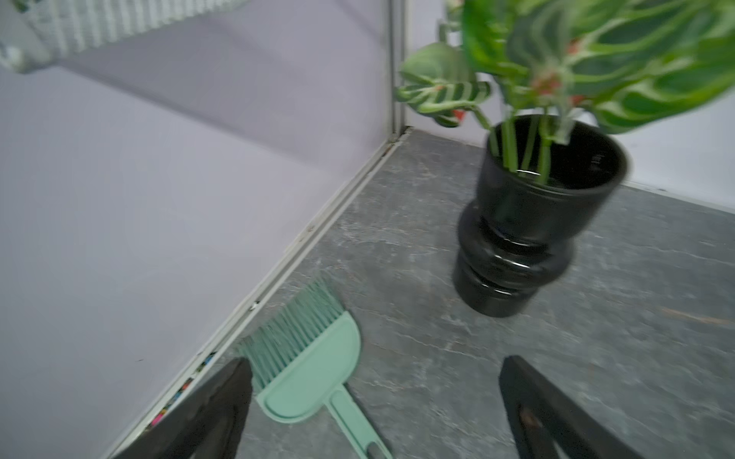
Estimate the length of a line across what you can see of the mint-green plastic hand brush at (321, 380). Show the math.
Real span ≈ 10.3 cm
Edges: (259, 406), (357, 366)
Span in the image = √((357 − 259)² + (406 − 366)²) = 106 px
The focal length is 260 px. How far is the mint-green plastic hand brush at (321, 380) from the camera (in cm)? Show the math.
Distance = focal length × real span ÷ span in the image = 260 × 10.3 ÷ 106 = 25.3 cm
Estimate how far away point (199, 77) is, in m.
0.241
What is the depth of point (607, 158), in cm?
18.7
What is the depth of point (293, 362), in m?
0.275
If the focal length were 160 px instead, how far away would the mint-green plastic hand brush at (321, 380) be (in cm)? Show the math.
Distance = focal length × real span ÷ span in the image = 160 × 10.3 ÷ 106 = 15.5 cm
